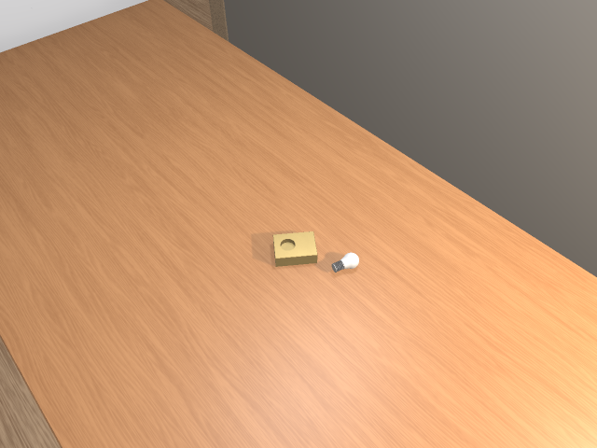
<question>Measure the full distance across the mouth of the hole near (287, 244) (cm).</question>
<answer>2.2 cm</answer>
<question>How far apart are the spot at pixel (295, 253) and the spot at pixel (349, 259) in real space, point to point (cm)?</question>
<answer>7.8 cm</answer>
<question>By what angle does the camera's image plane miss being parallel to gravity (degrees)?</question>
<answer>50°</answer>
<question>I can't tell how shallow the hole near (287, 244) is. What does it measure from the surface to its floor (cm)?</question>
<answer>0.8 cm</answer>
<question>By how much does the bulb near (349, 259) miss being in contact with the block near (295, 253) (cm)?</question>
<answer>2.3 cm</answer>
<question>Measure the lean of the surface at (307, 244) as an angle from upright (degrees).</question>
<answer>90°</answer>
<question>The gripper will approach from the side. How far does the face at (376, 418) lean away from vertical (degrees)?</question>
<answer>90°</answer>
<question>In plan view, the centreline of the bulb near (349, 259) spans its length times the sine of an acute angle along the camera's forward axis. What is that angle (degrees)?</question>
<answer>27°</answer>
